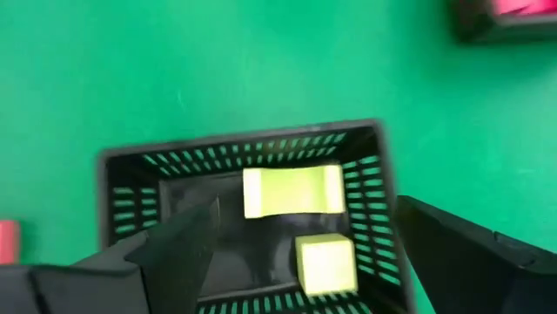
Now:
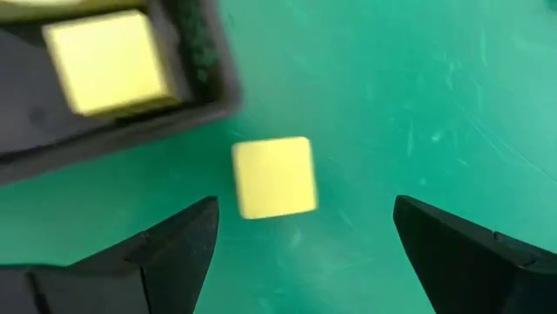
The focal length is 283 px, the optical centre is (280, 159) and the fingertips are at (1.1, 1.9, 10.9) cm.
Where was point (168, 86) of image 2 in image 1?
[356, 284]
